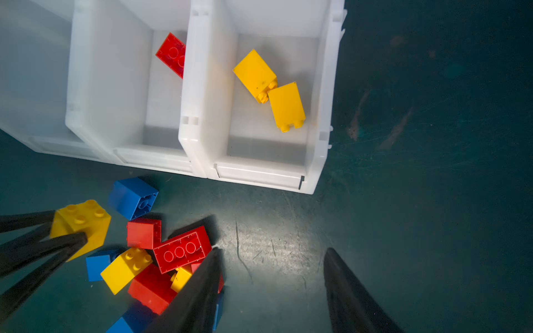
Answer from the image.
direction to move the yellow brick located at (134, 260) to reach the yellow lego located at (252, 71), left or right: right
In the photo, the yellow lego located at (252, 71) appears, relative to the blue lego located at (132, 198), more to the right.
Toward the blue lego located at (132, 198), the yellow lego located at (252, 71) must move in the image in this vertical direction: down.
In image terms, the vertical direction the yellow brick located at (134, 260) must move to reach the yellow lego located at (252, 71) is up.
